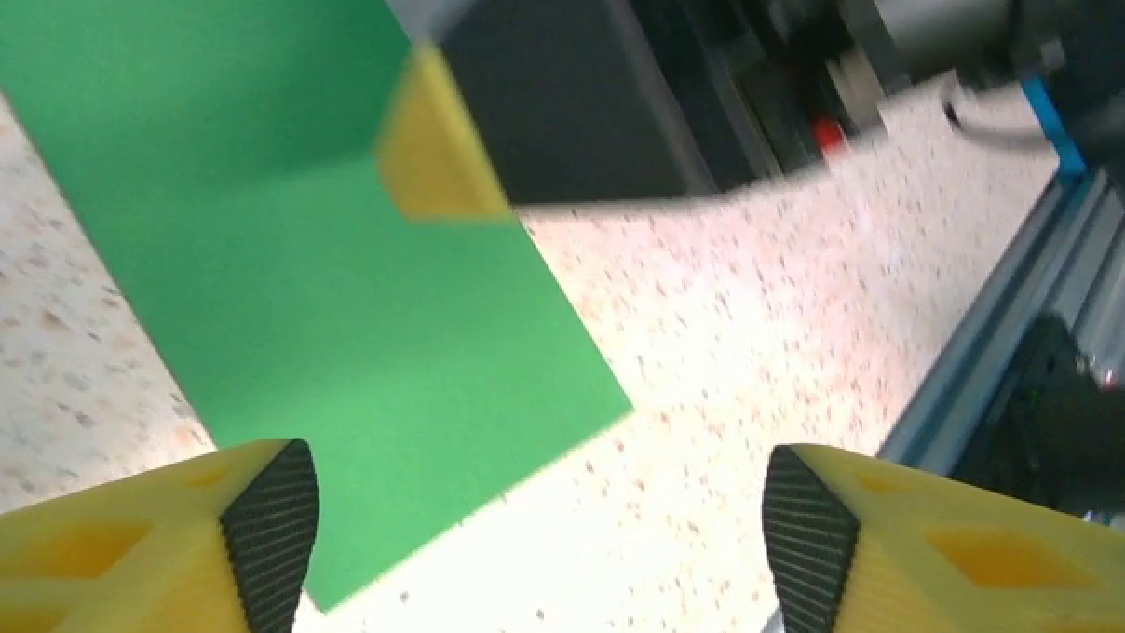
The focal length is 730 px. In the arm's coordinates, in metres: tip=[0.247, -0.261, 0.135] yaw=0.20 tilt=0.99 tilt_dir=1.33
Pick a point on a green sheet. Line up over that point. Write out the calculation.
Green sheet: pixel (183, 28)
Where the gripper would land: (279, 489)
Gap right in the image ≈ -0.047 m
Gap up in the image ≈ 0.126 m
Image right, in the arm's axes = (cos(yaw), sin(yaw)) = (cos(0.20), sin(0.20)) = (0.980, 0.199)
Image up, in the arm's axes = (-sin(yaw), cos(yaw)) = (-0.199, 0.980)
Move = gap right × image right + gap up × image up = -0.047 × (0.980, 0.199) + 0.126 × (-0.199, 0.980) = (-0.071, 0.114) m
Goal = tip + move = (0.247, -0.261) + (-0.071, 0.114) = (0.176, -0.147) m
Distance to move = √((-0.071)² + 0.114²) = 0.134 m
Lined up before the move (within 0.02 m)? 0.134 ≥ 0.02, so no
